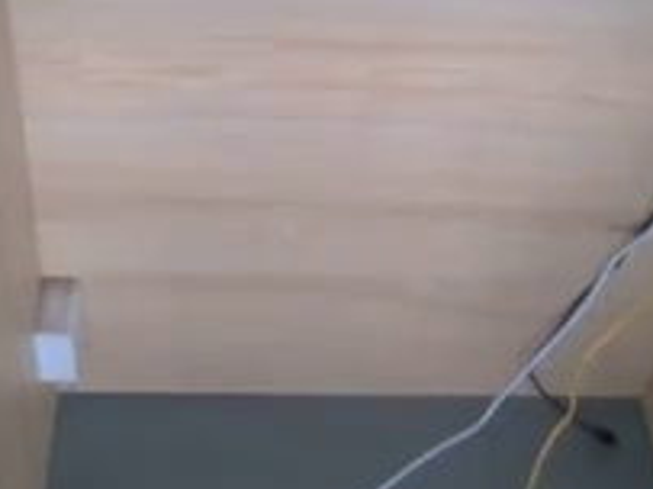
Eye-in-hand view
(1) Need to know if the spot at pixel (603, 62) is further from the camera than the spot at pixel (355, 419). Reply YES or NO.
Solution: NO.
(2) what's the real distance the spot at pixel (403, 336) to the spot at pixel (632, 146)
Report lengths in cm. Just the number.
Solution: 36
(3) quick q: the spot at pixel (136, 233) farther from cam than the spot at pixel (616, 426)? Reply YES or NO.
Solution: NO.
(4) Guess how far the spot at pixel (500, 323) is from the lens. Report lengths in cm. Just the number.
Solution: 132
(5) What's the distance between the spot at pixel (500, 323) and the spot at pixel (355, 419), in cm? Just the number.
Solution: 22
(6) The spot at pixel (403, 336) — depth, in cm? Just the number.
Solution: 133
